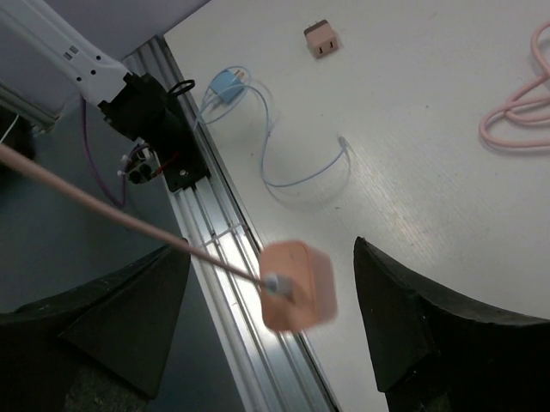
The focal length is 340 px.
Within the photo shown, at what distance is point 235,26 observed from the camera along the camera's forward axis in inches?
25.21

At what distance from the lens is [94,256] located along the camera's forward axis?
55.2cm

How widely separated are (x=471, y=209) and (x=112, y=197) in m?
0.541

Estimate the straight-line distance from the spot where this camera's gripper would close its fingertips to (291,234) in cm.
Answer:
29.5

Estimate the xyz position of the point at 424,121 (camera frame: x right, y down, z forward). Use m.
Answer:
(0.184, -0.108, 0.435)

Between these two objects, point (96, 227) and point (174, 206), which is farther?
point (96, 227)

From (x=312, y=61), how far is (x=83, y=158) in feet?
1.557

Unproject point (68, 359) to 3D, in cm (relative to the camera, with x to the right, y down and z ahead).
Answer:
(-4.2, 3.1, 6.6)

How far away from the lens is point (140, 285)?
0.325ft

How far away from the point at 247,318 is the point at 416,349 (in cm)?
36.9

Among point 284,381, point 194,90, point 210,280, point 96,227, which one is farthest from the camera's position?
point 194,90

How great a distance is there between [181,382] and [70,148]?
1.737 ft

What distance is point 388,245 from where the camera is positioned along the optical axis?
39.5 centimetres

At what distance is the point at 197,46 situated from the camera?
658mm

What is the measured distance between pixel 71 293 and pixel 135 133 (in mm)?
421

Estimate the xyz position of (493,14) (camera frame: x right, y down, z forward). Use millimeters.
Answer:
(289, -259, 454)

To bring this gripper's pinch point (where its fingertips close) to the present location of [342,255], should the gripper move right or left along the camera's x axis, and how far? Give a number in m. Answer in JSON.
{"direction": "right", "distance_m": 0.079}

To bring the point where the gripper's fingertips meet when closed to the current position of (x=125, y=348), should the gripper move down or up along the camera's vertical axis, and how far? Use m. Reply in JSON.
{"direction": "down", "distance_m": 0.020}

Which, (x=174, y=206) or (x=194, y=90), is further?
(x=194, y=90)

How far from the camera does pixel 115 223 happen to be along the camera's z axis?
22.07 inches

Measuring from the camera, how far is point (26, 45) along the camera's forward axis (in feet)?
2.058

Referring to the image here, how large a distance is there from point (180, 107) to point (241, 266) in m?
0.323

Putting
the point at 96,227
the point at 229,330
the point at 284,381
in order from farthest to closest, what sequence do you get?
the point at 96,227
the point at 229,330
the point at 284,381

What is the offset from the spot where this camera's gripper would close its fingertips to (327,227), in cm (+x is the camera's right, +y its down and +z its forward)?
(6.4, 1.1, 27.9)

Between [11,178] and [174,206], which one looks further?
[11,178]

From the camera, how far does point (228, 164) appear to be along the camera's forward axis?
0.523m

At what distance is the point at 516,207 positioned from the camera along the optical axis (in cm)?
36.2
